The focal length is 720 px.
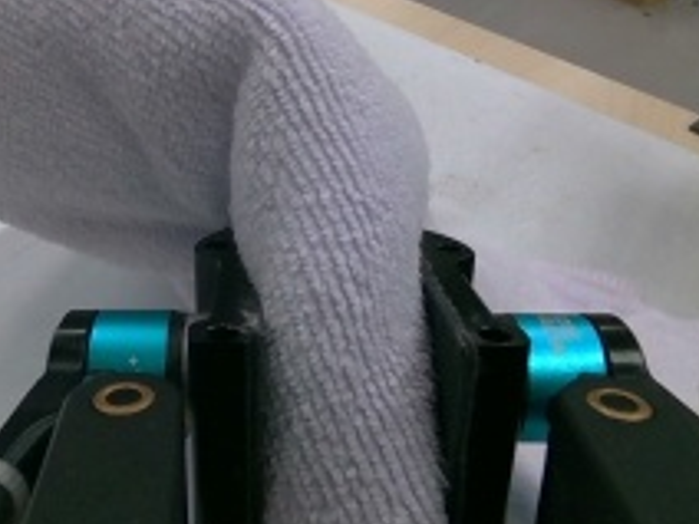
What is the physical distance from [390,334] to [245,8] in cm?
4.5

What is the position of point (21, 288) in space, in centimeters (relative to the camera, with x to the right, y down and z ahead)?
(-9.6, 0.8, 20.0)

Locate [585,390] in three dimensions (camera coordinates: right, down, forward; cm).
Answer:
(2.3, 1.3, 7.6)

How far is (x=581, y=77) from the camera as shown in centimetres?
45.6

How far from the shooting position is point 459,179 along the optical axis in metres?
0.305

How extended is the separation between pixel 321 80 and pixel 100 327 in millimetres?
41

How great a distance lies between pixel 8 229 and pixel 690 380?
22.5 cm

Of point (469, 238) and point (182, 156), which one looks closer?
point (182, 156)

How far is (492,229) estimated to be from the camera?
0.283 meters

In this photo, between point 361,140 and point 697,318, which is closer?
point 361,140

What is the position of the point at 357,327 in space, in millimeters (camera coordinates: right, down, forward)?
(1, 8, 83)

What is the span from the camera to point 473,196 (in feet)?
0.979

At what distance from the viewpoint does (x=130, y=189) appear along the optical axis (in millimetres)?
102

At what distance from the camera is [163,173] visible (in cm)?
9.7

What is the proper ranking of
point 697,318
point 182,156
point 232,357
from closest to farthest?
1. point 232,357
2. point 182,156
3. point 697,318

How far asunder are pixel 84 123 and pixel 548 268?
0.688 ft

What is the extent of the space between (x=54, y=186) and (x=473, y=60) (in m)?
0.335

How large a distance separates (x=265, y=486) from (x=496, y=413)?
1.06 inches

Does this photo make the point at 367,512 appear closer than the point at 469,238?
Yes

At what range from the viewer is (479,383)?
0.077 m

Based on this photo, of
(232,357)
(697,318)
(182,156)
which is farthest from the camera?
(697,318)

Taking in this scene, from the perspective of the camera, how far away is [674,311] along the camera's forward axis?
271 mm

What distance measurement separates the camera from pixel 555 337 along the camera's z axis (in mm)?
86
